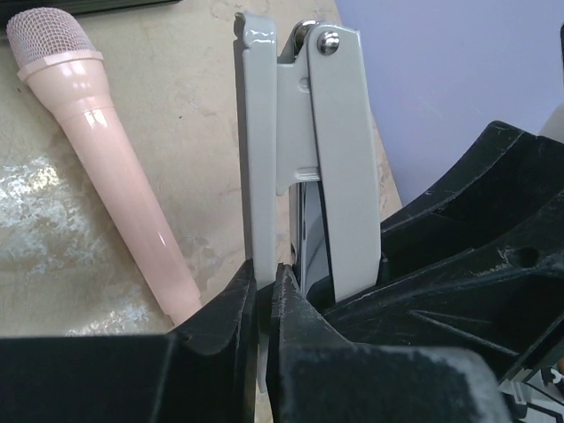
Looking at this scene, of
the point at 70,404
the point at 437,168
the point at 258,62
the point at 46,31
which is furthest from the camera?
the point at 437,168

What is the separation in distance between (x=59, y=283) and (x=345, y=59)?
0.220m

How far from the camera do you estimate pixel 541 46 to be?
0.532 m

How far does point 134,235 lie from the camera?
242 mm

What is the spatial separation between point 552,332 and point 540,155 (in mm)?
74

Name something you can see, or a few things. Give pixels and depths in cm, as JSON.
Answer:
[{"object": "stick", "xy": [113, 166], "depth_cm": 23.0}, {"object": "stapler", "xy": [339, 148], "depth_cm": 12.3}]

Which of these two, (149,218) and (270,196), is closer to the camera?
(270,196)

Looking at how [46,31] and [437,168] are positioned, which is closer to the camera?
[46,31]

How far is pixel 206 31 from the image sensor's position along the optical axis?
1.184ft

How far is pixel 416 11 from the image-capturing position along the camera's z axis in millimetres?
596

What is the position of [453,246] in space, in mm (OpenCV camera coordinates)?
(83, 17, 165)

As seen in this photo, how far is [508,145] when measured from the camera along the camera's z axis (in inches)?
6.00

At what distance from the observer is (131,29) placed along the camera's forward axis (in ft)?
0.961

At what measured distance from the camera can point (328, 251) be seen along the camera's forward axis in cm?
13.4

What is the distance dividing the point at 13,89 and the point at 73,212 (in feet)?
0.279

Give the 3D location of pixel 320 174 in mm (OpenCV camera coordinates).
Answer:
(14, -13, 126)

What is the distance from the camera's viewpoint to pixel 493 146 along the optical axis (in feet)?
0.519

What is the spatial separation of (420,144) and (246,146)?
64.5 centimetres
